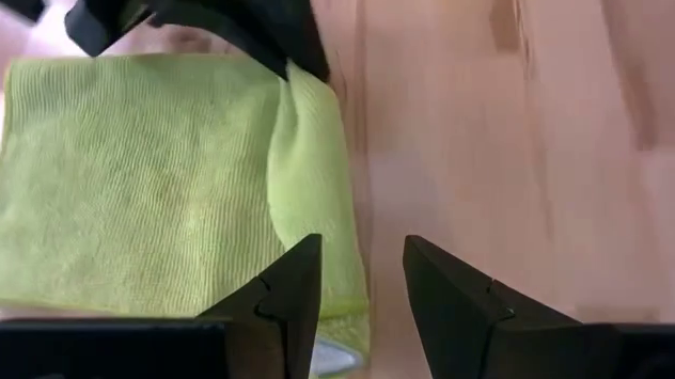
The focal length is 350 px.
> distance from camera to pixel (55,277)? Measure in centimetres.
roughly 16.1 centimetres
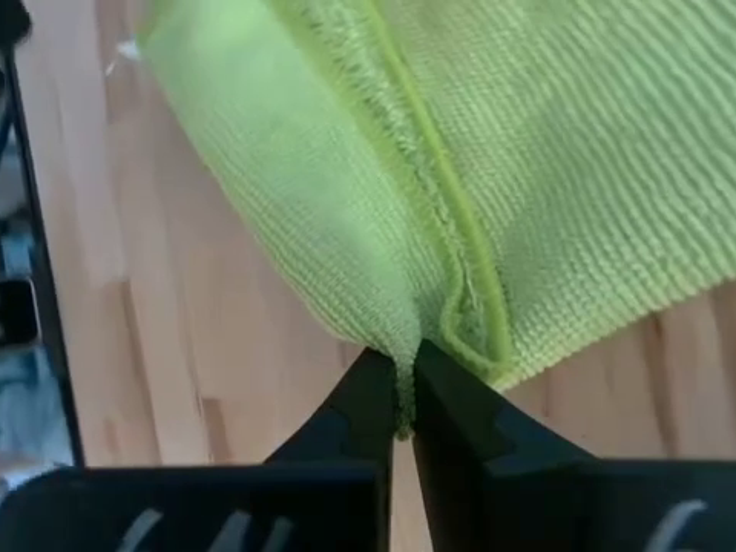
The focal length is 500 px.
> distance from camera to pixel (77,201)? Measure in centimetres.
roughly 25.3 centimetres
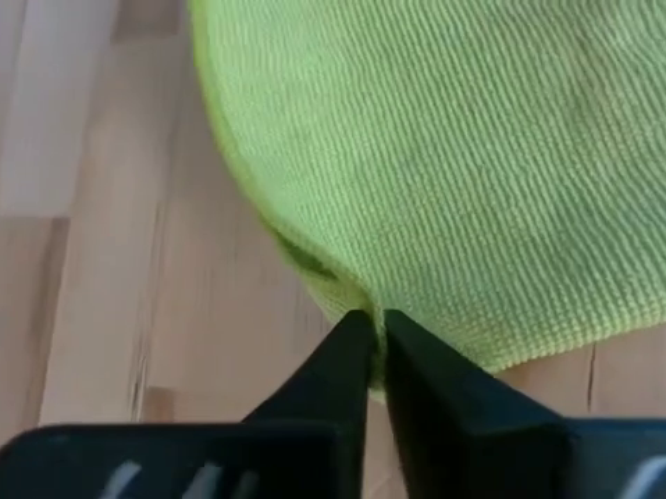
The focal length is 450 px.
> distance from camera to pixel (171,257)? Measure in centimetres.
roughly 15.2 centimetres
